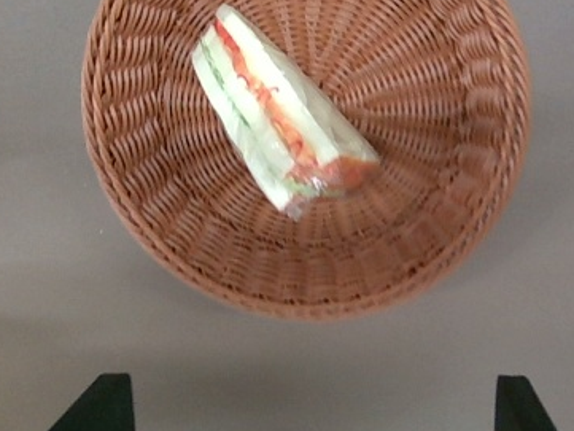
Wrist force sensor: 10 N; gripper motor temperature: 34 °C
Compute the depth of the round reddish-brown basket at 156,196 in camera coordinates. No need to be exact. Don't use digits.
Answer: four hundred fifty-three millimetres
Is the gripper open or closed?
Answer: Open, fingers wide apart
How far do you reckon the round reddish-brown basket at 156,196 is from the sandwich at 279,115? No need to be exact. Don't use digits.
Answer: one hundred thirty-nine millimetres
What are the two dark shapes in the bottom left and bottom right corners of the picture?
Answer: They are the tips of the gripper's fingers.
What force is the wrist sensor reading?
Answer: 10 N
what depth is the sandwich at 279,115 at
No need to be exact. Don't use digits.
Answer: three hundred fifty-three millimetres
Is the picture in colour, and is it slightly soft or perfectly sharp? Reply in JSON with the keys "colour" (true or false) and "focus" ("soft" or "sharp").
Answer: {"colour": true, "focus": "soft"}
